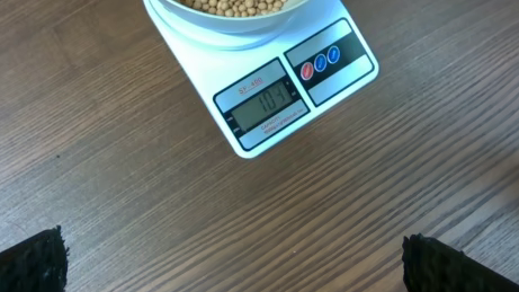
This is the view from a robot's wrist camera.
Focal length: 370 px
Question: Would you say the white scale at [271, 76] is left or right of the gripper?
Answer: Right.

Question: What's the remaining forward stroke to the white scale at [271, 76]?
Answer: 22.9 centimeters.

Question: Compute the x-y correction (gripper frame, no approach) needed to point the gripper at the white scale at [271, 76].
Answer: 2.4 centimeters to the right, 3.0 centimeters down.

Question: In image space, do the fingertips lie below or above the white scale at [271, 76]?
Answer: Below.

